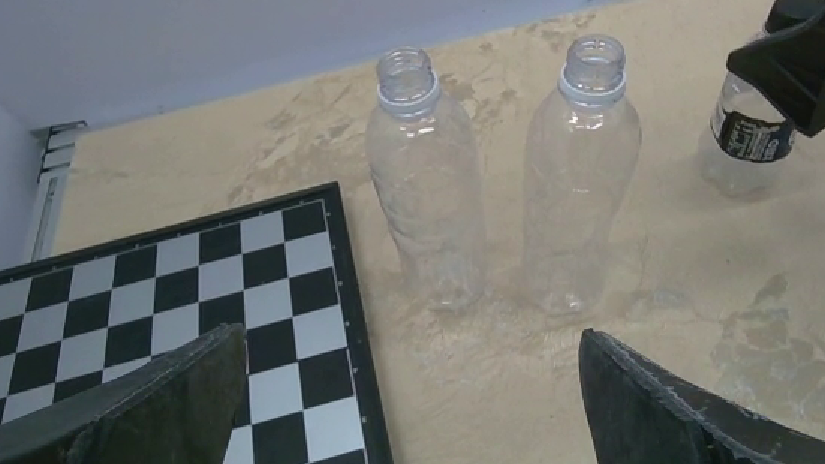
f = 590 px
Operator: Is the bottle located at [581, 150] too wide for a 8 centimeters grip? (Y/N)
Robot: N
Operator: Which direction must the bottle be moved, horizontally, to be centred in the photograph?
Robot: left
